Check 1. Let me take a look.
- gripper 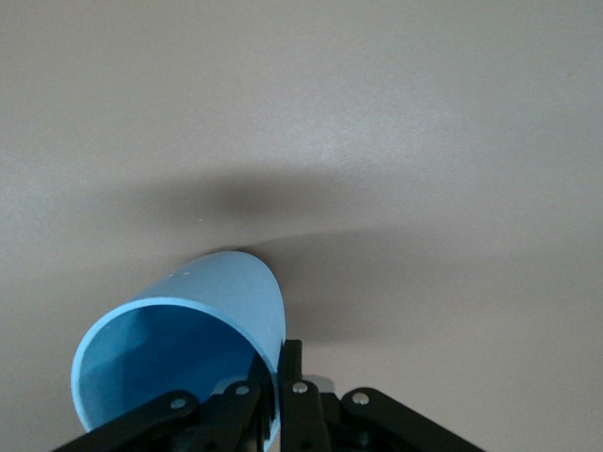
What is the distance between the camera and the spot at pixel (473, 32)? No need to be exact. 21 centimeters
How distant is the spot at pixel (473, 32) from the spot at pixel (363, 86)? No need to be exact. 7 centimeters
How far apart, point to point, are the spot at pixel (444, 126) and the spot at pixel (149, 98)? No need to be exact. 18 centimeters
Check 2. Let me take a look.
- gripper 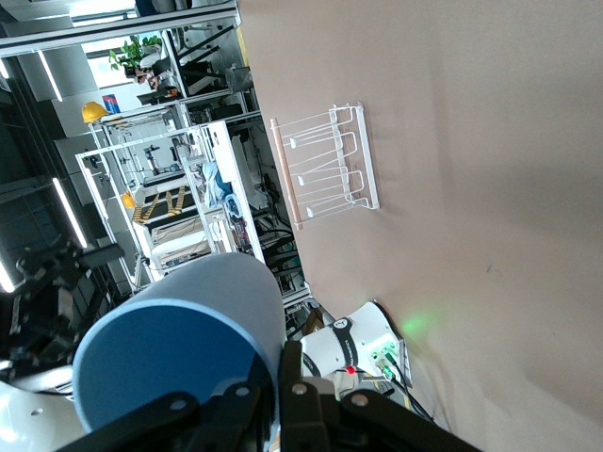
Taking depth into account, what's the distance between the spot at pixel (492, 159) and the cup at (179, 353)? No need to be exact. 47 centimeters
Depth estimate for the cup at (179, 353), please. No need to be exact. 19 centimeters
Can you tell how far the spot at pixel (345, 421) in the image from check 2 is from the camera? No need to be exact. 11 centimeters
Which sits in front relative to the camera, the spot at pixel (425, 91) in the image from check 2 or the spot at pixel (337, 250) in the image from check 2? The spot at pixel (425, 91) in the image from check 2
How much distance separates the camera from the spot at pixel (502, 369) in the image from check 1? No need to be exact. 24 centimeters
